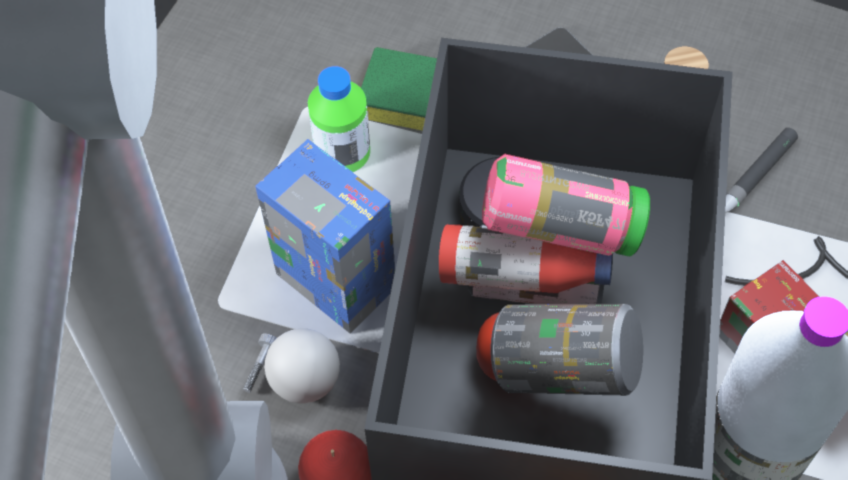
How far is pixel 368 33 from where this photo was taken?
1.377 meters

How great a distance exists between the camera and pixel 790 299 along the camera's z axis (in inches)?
44.31

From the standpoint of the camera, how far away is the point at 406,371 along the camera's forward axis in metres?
1.170

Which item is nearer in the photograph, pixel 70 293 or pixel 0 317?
pixel 0 317

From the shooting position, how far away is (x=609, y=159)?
4.148 feet

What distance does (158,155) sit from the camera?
1302 mm

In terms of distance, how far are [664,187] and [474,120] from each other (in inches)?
7.91

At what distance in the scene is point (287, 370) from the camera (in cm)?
111.4

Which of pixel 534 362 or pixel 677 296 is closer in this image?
pixel 534 362

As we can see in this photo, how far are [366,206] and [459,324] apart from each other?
178mm

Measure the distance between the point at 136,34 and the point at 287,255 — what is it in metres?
0.571

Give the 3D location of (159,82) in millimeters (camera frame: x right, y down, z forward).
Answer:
(-278, -166, 1348)

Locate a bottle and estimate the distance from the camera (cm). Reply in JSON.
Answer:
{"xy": [782, 394], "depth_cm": 89.1}

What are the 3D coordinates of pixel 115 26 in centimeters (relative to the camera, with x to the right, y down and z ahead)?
(-13.6, -9.4, 56.4)

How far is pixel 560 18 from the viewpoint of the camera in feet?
4.540

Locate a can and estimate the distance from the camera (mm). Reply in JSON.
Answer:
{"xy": [568, 349], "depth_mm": 1023}

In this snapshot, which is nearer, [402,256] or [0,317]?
[0,317]

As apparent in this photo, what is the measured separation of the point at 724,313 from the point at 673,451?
0.133m

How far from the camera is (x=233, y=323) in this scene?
1.205m
